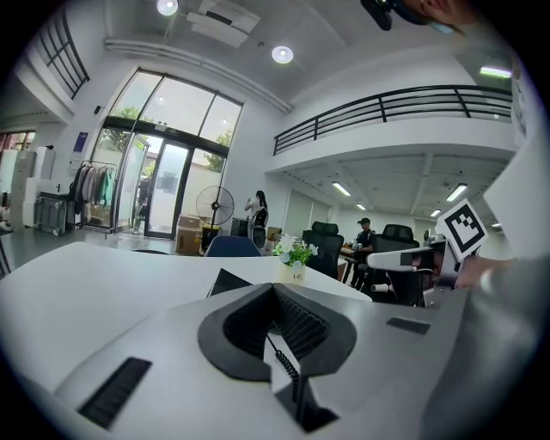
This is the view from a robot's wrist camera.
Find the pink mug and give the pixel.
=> not in frame
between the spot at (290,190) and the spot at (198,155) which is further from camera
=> spot at (290,190)
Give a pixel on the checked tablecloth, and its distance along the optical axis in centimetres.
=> not found
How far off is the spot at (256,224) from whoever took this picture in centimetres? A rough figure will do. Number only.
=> 269
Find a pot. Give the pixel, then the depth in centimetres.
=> (293,273), 47cm
